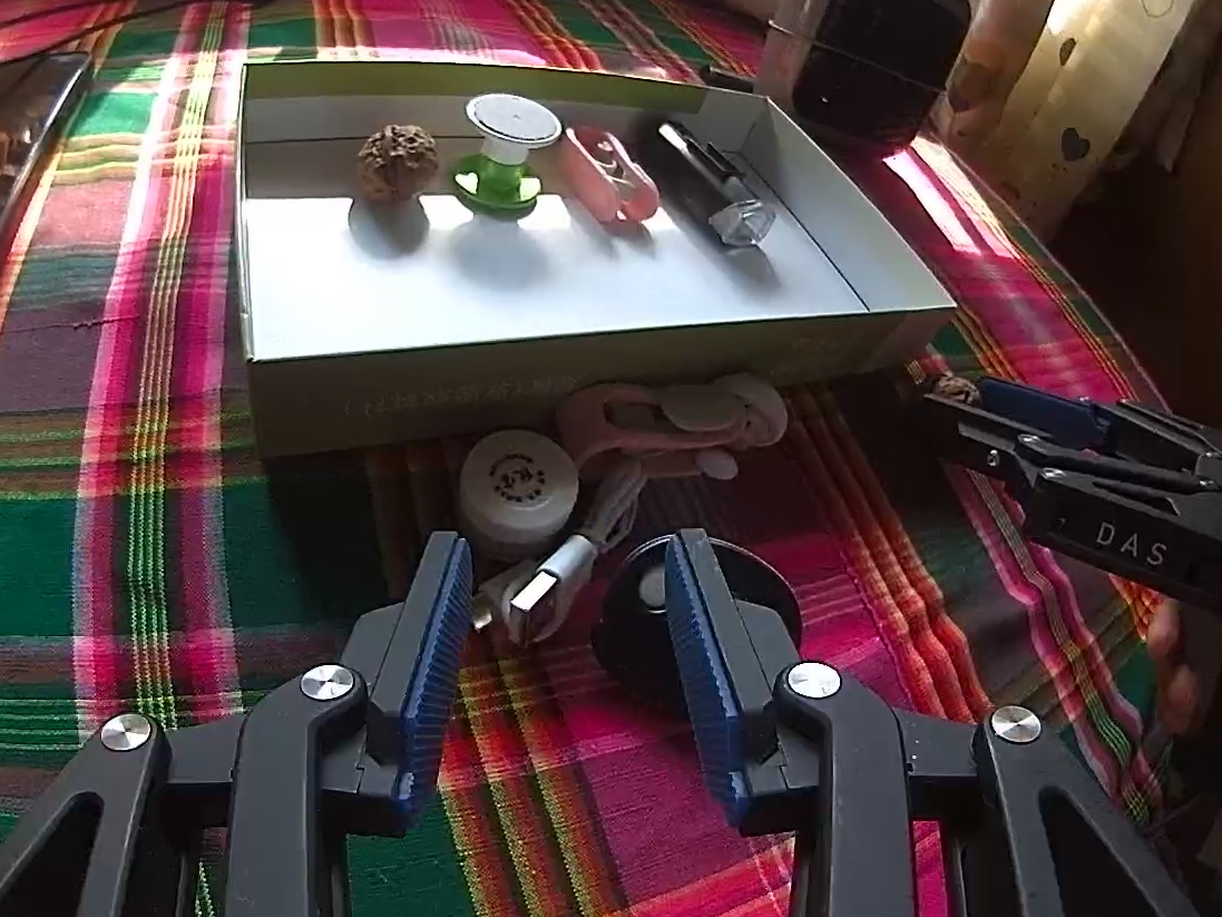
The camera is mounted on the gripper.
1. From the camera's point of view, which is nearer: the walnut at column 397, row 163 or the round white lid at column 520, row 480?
round white lid
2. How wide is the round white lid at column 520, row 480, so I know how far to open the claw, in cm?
2.6
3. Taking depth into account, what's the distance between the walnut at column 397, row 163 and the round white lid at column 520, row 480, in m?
0.121
